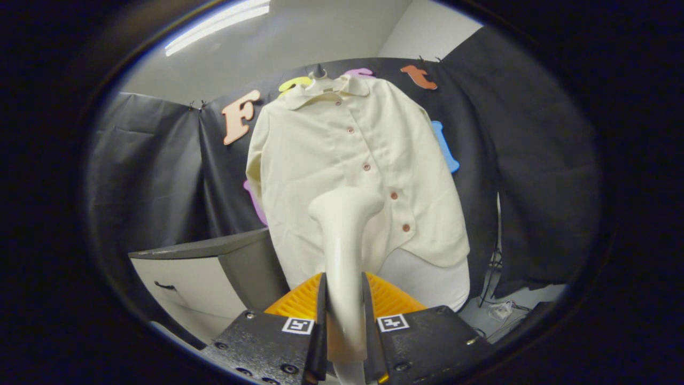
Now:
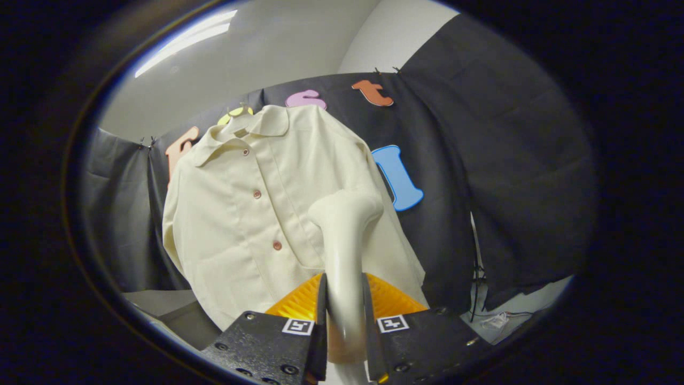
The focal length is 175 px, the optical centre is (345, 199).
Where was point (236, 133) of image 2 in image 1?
[324, 90]
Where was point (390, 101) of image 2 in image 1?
[434, 86]
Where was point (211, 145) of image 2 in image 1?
[306, 95]
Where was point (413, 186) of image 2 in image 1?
[452, 157]
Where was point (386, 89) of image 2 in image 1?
[430, 75]
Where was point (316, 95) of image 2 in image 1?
[370, 73]
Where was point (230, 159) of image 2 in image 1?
[323, 106]
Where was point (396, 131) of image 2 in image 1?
[439, 111]
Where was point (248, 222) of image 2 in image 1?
[343, 149]
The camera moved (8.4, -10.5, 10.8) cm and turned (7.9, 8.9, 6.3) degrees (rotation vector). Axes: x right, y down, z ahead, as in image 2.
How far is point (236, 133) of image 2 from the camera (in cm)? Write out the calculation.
Same point in image 1: (324, 90)
Lens distortion: too large to triangulate
Depth by eye ≈ 29.2 cm
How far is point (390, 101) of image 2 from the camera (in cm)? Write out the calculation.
Same point in image 1: (434, 86)
Lens distortion: too large to triangulate
Depth by eye ≈ 80.2 cm
